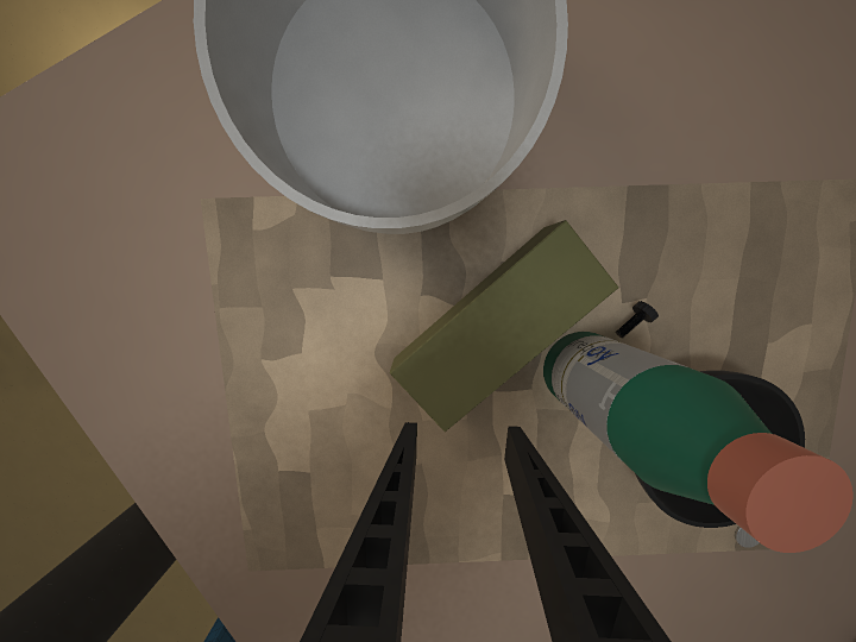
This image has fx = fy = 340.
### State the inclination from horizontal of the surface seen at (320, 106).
~0 degrees

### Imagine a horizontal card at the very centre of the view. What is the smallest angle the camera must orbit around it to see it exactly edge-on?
~81 degrees

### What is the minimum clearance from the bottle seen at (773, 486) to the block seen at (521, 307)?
~1.5 cm

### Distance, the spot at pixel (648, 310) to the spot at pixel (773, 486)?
~12.9 cm

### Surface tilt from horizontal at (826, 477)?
~0 degrees

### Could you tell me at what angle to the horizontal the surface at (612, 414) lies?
~90 degrees

